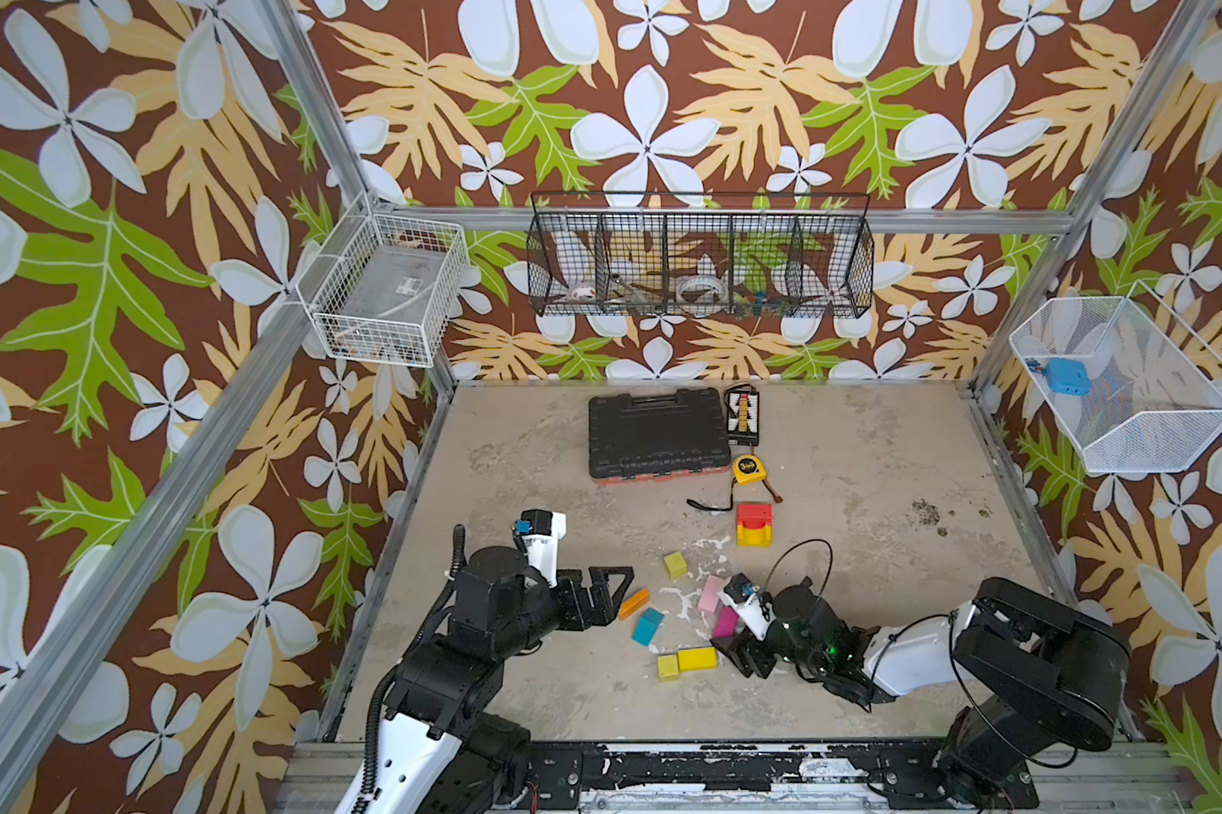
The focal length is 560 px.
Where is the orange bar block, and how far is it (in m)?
(640, 601), 0.895 m
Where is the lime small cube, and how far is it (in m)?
(669, 666), 0.835 m
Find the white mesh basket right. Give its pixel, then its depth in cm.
(1158, 398), 78.8 cm
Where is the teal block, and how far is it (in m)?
(648, 620), 0.878 m
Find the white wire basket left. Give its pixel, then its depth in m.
(384, 287), 0.873 m
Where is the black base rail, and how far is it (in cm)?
(618, 775), 76.2 cm
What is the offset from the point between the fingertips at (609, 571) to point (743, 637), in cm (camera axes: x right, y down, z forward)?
18.4, 10.5, 4.8
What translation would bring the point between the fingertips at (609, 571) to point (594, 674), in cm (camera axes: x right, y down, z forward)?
-3.7, 18.4, 11.0
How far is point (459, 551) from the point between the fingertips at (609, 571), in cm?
23.8
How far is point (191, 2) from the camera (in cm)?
62.1
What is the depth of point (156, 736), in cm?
56.6
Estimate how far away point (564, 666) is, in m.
0.855
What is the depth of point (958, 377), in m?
1.267
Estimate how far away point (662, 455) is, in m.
1.028
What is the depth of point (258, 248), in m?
0.711
